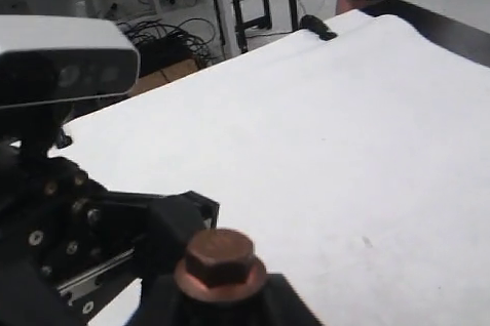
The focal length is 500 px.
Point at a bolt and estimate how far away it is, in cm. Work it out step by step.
Pixel: (220, 256)
Endpoints: (185, 260), (253, 255)
Size in the image = sqrt((253 - 185)^2 + (260 - 255)^2) = 68 px
Real size: about 1.5 cm
Depth = focal length * real size / size in the image = 500 * 1.5 / 68 = 11.0 cm
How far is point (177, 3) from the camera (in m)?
3.026
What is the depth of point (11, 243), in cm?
17.0
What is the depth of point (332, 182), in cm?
50.4
